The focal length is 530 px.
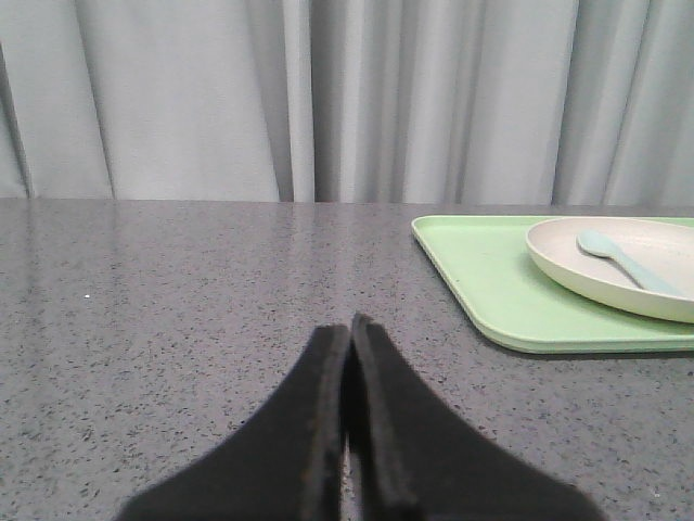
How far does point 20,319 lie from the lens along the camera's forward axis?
346 mm

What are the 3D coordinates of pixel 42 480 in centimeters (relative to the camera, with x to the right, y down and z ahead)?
(-12.4, 9.9, 21.8)

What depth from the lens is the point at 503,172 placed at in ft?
2.187

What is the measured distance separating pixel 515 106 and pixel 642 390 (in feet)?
1.373

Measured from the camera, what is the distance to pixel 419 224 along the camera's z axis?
549 mm

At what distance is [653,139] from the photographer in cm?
66.0

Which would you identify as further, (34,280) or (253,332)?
(34,280)

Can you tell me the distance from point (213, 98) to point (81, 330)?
335 mm

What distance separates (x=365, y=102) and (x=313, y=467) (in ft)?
1.910

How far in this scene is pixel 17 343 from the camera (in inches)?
12.52

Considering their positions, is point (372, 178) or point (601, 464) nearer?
point (601, 464)

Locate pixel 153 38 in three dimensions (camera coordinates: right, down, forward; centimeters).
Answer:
(-20.6, -21.0, 56.8)

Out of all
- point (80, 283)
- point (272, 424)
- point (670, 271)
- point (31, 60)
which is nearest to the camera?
point (272, 424)

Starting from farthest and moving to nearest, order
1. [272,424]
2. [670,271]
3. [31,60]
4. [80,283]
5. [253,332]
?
[31,60] → [670,271] → [80,283] → [253,332] → [272,424]

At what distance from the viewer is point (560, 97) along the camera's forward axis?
634 millimetres

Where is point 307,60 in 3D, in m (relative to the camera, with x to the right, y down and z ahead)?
(-0.044, -0.192, 0.581)

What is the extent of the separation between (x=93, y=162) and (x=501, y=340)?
49.6 centimetres

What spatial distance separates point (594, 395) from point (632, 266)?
0.652 ft

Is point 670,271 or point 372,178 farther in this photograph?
point 372,178

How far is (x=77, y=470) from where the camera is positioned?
0.224 meters

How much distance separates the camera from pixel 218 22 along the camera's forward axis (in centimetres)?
56.6

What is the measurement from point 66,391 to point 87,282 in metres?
0.146

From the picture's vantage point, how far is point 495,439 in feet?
0.824
